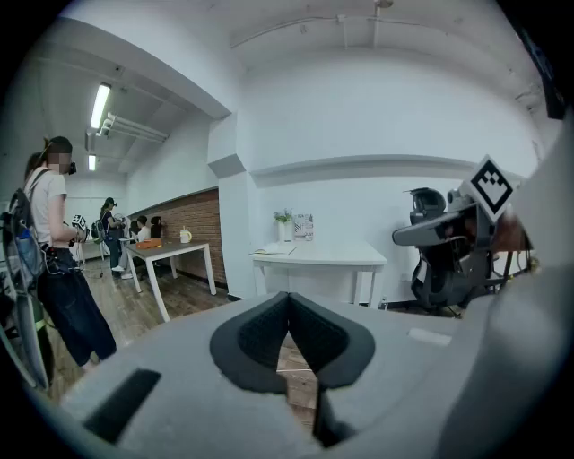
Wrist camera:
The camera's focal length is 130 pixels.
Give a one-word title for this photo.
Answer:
Workshop
How far does the small potted plant at (283, 224) lie from the point of view of this shot? Answer in a sentence.
Answer:
The distance from the camera to the small potted plant at (283, 224) comes out to 4.3 feet.
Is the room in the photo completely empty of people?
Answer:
No, there are several people on the left side of the room.
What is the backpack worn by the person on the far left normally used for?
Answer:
Carrying belongings
